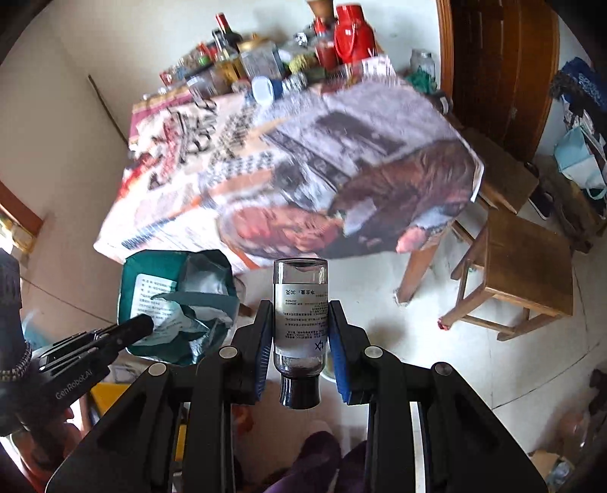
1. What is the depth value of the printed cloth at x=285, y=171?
The camera sees the printed cloth at x=285, y=171 at a depth of 0.308 metres.
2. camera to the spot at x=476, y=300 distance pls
The spot at x=476, y=300 lies at roughly 0.462 metres from the camera.
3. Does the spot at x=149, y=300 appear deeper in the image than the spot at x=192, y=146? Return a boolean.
false
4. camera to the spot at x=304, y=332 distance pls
Relative to the camera, the spot at x=304, y=332 sits at a depth of 0.102 metres.
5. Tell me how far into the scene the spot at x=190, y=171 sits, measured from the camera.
The distance from the camera to the spot at x=190, y=171 is 0.397 metres.
